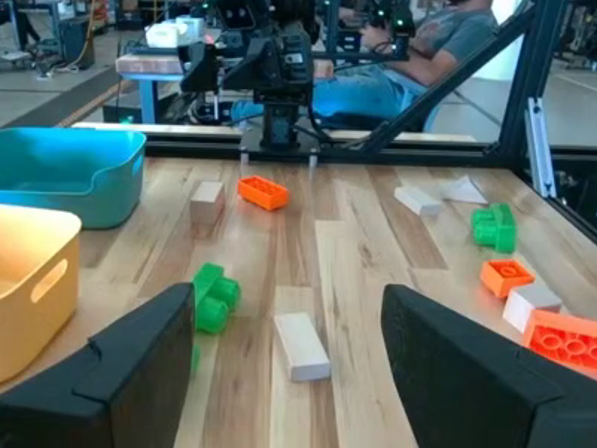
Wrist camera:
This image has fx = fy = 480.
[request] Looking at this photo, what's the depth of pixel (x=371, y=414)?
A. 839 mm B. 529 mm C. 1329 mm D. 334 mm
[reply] D. 334 mm
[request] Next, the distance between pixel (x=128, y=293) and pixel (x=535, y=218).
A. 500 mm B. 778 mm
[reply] A. 500 mm
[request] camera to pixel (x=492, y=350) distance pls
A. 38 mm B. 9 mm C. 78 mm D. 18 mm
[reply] C. 78 mm
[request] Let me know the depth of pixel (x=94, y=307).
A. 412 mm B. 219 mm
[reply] A. 412 mm
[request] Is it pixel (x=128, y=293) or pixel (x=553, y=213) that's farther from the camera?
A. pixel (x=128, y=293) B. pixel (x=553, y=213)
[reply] B. pixel (x=553, y=213)
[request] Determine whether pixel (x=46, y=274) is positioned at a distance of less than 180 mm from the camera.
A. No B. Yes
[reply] A. No
